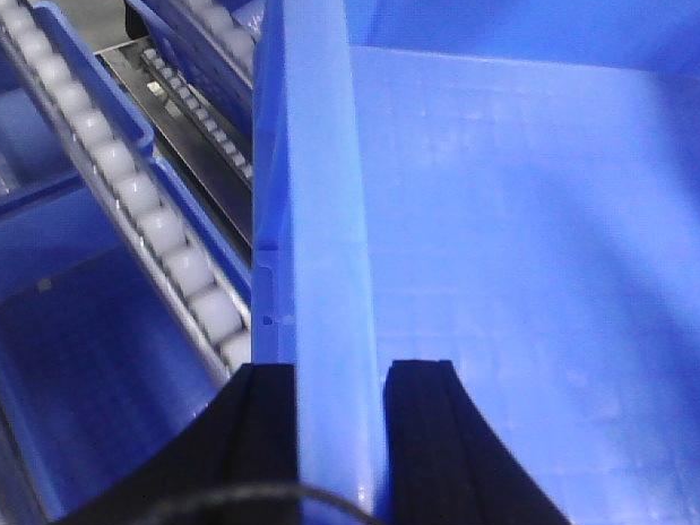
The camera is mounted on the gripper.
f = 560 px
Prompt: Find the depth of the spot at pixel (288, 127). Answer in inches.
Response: about 4.4 in

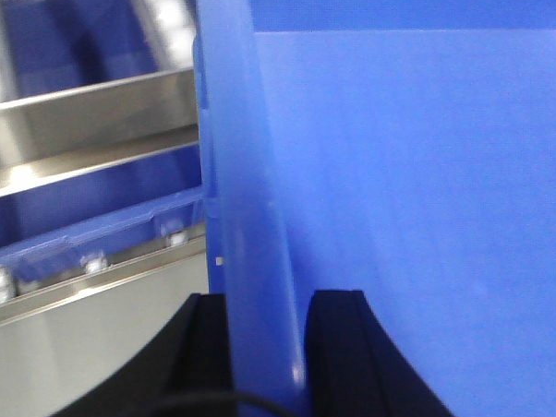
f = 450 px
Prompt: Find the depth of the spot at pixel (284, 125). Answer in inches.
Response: about 11.5 in

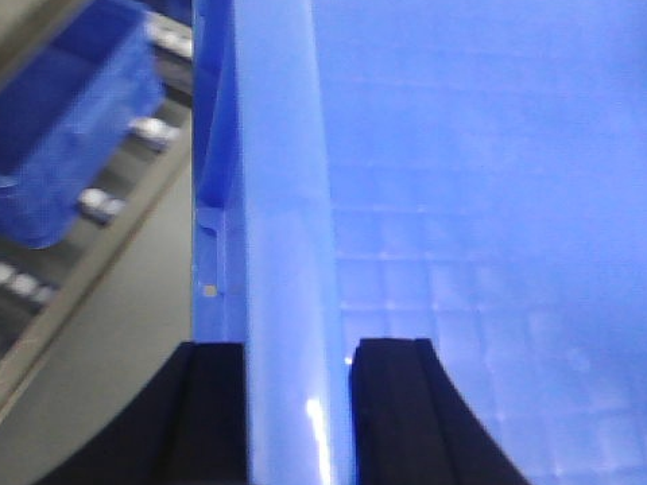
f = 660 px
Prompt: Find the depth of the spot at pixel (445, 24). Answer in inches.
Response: about 13.2 in

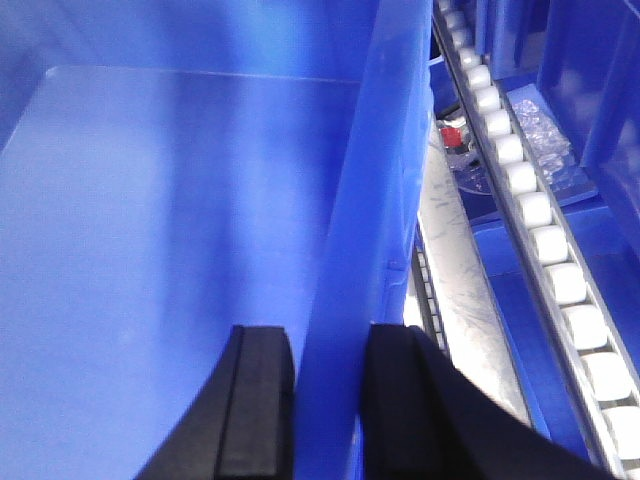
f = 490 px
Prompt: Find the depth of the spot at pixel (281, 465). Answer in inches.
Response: about 2.9 in

